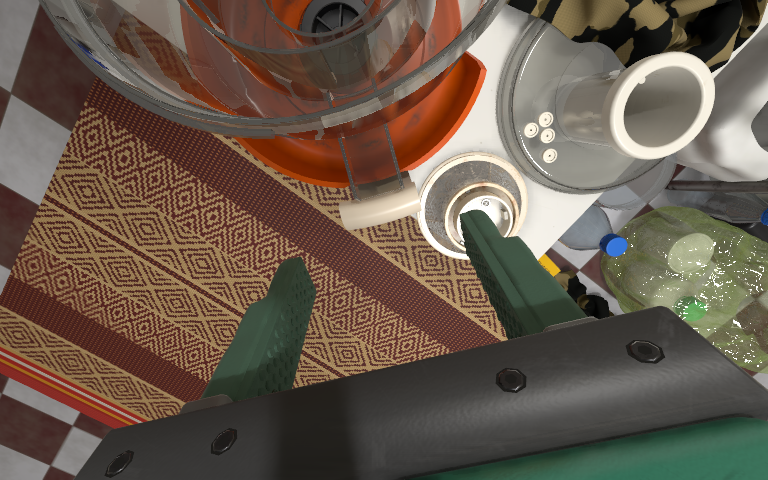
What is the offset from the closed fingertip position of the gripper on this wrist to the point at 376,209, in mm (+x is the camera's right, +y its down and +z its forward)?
(-4, -23, 32)

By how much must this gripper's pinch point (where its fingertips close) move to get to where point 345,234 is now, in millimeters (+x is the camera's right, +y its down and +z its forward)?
(-94, -20, 689)

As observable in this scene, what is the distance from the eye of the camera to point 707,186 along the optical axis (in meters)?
0.670

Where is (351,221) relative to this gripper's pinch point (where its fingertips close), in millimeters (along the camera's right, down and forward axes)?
(-18, -16, 34)

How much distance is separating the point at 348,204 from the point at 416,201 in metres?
0.037

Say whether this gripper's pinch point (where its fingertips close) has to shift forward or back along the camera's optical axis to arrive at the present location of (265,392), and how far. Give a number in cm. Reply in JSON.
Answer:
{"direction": "back", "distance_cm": 5.7}

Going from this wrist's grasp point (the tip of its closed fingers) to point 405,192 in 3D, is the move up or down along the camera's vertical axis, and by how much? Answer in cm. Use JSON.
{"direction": "up", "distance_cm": 3.2}

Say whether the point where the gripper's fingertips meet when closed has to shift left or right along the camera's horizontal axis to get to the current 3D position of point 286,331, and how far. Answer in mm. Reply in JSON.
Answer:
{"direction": "left", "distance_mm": 34}

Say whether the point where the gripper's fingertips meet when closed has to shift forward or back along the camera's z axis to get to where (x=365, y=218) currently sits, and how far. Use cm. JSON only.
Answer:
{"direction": "forward", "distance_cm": 3.4}

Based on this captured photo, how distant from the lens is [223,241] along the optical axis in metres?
0.849

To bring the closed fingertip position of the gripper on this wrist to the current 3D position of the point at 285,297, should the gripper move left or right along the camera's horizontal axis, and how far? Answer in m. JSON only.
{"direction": "left", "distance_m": 0.036}

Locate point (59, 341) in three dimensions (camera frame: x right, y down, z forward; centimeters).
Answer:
(-89.8, 28.1, 95.4)

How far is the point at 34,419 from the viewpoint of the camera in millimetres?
1057

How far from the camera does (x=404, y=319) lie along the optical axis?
92.3cm

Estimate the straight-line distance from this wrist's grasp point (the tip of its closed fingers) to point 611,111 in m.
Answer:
0.231

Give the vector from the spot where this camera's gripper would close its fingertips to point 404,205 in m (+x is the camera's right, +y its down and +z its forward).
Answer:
(0.011, -0.025, 0.031)

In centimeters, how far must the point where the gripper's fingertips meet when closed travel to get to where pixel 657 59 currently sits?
26.0

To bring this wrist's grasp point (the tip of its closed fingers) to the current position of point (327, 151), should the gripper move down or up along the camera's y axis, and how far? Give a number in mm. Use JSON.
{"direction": "up", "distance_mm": 76}
